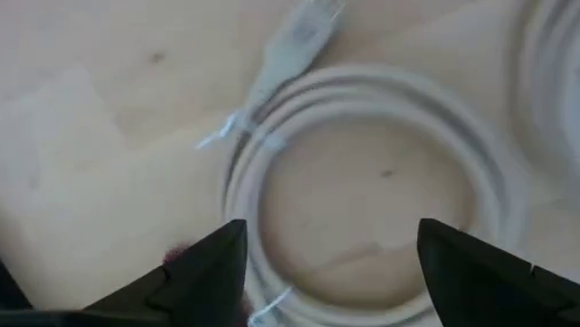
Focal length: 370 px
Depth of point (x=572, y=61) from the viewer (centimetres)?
About 14.1 centimeters.
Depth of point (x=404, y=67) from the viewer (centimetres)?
About 15.4 centimeters.
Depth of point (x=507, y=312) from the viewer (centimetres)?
About 6.7 centimeters.
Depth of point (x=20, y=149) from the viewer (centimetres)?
About 20.8 centimeters.
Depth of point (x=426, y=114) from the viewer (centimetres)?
About 15.9 centimeters.
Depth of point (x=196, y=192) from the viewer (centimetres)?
About 19.5 centimeters.
